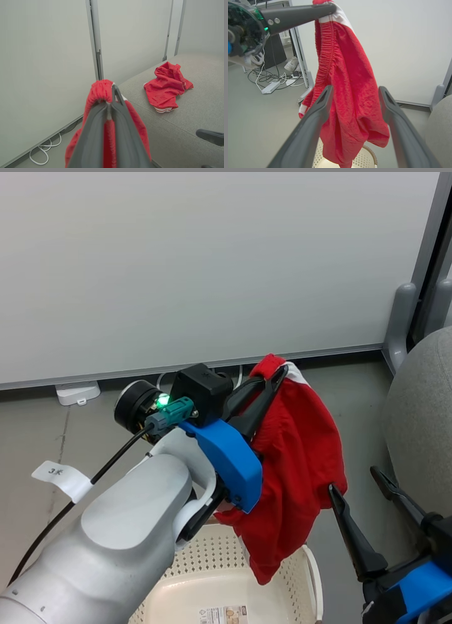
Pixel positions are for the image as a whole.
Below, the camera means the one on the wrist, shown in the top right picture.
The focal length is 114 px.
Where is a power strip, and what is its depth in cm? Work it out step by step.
Location: (270, 87)
Endpoints: (263, 94), (279, 81)
Size in the image = √((279 − 263)² + (94 − 81)²) = 21 px
Physical size ≈ 21.0 cm
Distance = focal length × physical size / size in the image = 114 × 21.0 / 21 = 114.0 cm
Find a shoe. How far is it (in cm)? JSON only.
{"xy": [291, 64], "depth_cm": 140.5}
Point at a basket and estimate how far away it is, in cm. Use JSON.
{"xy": [366, 158], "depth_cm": 44.6}
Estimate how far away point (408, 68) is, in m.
0.680
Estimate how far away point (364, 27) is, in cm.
64.5
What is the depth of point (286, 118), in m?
0.804
